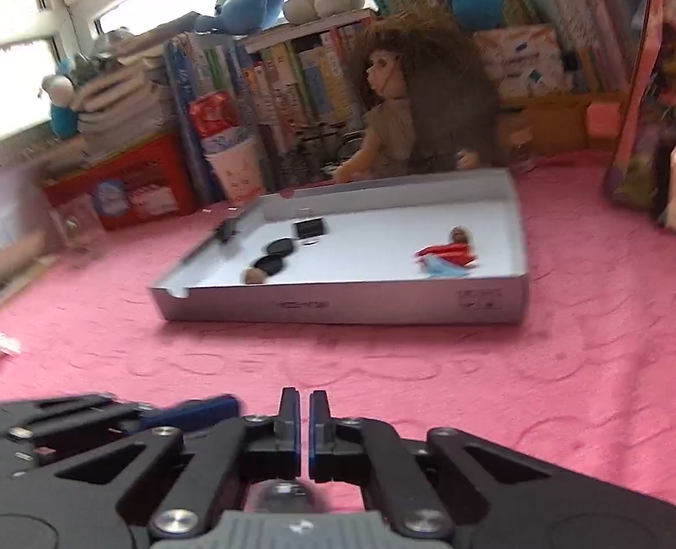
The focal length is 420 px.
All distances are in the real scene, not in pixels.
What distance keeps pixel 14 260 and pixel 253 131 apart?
48.9 centimetres

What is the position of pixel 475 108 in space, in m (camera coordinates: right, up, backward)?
(0.159, 0.189, -0.444)

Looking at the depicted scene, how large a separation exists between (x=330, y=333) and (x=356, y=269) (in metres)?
0.088

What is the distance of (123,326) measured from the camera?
0.376 m

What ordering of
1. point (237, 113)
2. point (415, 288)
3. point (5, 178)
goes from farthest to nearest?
point (5, 178) → point (237, 113) → point (415, 288)

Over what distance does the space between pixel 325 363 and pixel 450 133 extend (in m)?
0.326

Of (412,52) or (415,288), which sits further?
(412,52)

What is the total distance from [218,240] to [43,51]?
85.1 centimetres

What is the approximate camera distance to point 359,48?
499mm

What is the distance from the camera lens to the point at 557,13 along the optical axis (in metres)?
0.449

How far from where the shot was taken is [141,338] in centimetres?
34.7

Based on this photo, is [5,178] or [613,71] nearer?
[613,71]

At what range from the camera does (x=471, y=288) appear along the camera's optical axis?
25.5 centimetres

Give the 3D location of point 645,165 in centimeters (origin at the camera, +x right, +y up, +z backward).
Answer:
(30.3, 11.0, -32.9)

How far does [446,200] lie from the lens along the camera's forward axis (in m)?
0.456

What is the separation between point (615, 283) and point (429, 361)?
158mm

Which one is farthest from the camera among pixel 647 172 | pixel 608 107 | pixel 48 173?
pixel 48 173

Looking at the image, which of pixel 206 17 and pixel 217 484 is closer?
pixel 217 484

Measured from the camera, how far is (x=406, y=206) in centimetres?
46.9

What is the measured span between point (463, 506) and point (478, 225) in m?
0.355

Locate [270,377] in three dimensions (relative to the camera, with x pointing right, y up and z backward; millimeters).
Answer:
(-43, -65, -264)

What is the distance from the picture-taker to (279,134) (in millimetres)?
658

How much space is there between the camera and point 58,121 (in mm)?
703
